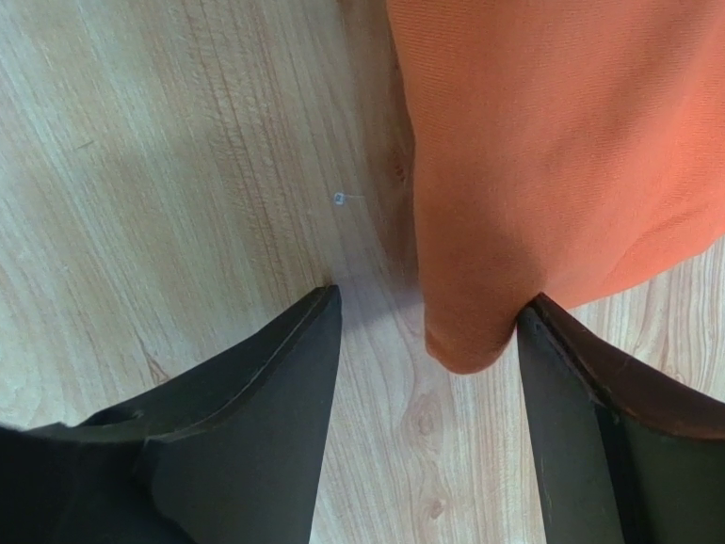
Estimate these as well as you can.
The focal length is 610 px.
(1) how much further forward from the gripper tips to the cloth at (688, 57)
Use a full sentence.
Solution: In the gripper's forward direction, the gap from the tips to the cloth at (688, 57) measures 40 millimetres.
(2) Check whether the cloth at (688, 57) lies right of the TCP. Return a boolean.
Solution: true
